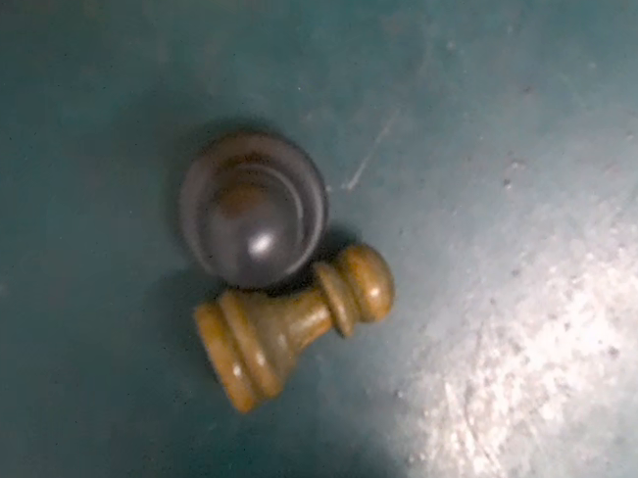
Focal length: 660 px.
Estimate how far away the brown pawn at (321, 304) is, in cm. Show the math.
Physical size ≈ 2.6 cm
Edges: (211, 364), (388, 269)
Size in pixels = √((388 − 211)² + (364 − 269)²) = 201 px
Depth = focal length × physical size / size in pixels = 660 × 2.6 / 201 = 8.5 cm
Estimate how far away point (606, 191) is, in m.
0.104
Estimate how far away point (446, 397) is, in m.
0.104
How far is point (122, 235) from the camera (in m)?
0.094
